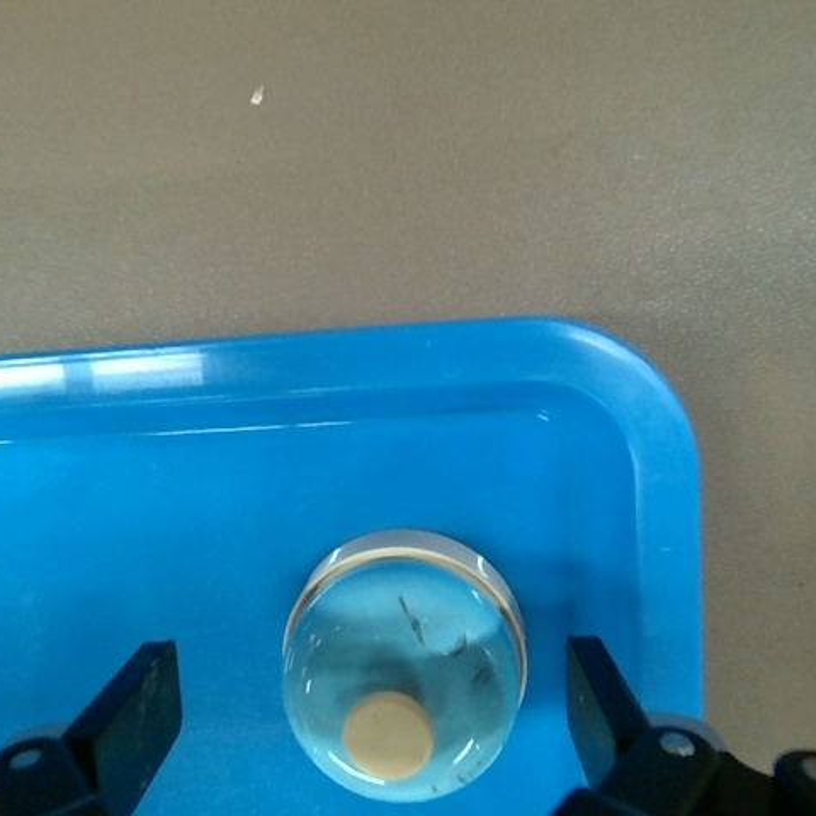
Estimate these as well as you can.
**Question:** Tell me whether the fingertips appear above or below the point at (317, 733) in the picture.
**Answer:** above

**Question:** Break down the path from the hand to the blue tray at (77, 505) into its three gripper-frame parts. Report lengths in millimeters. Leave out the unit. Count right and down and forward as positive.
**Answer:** (-85, -30, +27)

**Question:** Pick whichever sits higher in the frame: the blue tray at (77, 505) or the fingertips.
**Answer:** the blue tray at (77, 505)

